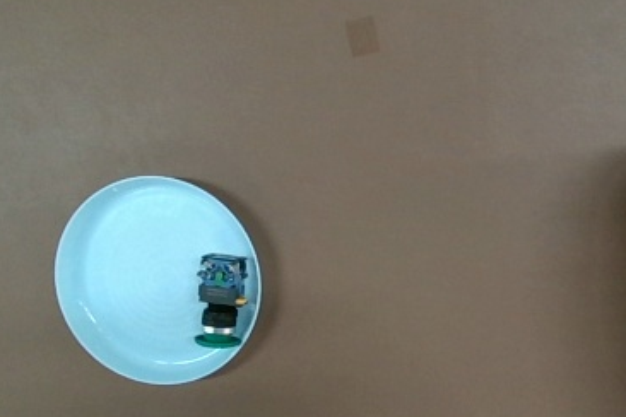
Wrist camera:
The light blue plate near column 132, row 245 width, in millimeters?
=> About 183 millimeters, judging by the image.
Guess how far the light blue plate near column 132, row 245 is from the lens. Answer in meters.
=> Its depth is about 0.587 meters.
